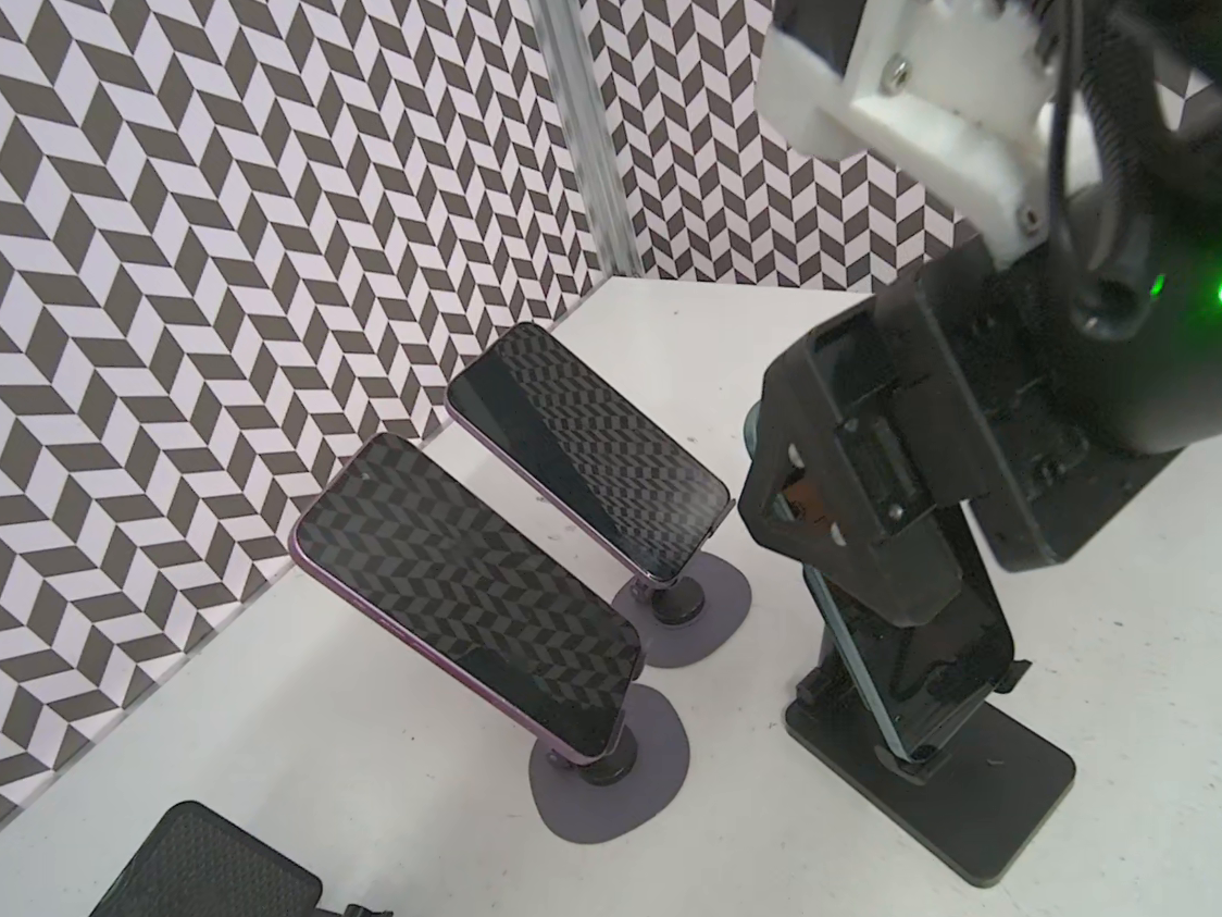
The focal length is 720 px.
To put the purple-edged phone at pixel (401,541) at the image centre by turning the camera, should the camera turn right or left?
left
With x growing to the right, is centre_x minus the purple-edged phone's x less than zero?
no
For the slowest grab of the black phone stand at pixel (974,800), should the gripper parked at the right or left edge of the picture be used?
left
